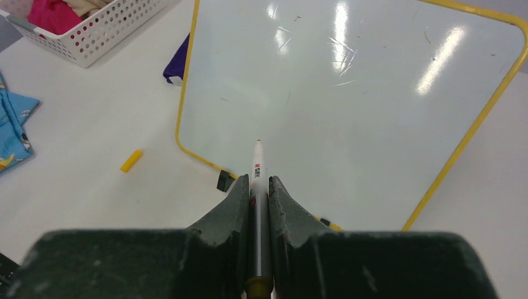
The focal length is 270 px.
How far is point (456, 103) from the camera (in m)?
0.26
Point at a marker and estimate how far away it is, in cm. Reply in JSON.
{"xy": [259, 283], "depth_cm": 8.2}
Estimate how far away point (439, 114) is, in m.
0.27
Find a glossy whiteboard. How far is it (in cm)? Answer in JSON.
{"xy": [356, 81], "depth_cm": 29.1}
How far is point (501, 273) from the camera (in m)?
0.35
